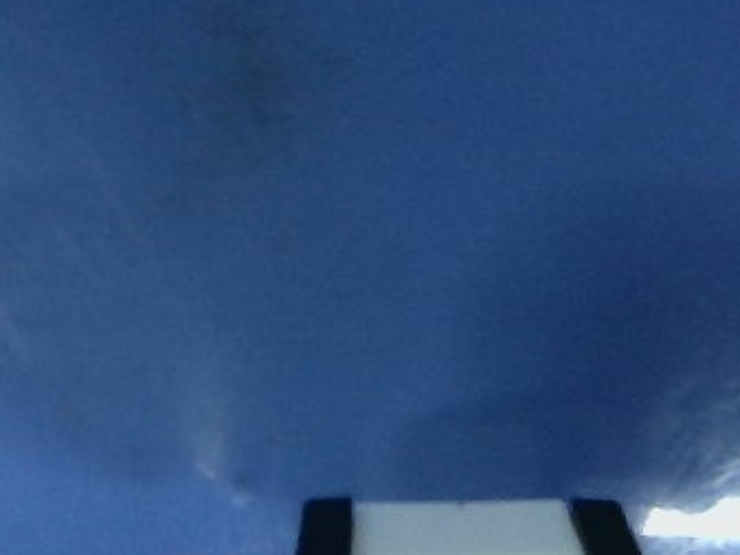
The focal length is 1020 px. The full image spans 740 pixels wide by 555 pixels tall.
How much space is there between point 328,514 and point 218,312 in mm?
36

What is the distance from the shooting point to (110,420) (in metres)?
0.169

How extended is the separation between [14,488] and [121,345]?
0.098ft

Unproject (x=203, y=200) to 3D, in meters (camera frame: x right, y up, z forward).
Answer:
(-0.027, 0.012, 0.163)

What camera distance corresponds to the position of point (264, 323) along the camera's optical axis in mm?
166

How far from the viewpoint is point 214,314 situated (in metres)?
0.166

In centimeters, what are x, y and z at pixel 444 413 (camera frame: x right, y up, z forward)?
(1.2, -2.2, 16.8)

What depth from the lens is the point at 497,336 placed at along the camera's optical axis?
16.5cm

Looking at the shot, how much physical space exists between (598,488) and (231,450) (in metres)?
0.060

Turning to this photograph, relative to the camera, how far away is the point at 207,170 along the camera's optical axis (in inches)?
6.37

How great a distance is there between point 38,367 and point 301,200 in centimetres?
5.1

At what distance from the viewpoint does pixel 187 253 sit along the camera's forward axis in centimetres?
16.4

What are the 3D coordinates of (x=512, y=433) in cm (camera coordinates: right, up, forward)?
(2.3, -2.5, 16.8)

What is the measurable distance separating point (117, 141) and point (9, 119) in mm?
17

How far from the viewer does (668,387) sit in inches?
6.55

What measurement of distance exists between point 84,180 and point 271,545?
6.7 cm

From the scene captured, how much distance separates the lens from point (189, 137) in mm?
161

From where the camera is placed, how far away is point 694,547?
171 millimetres
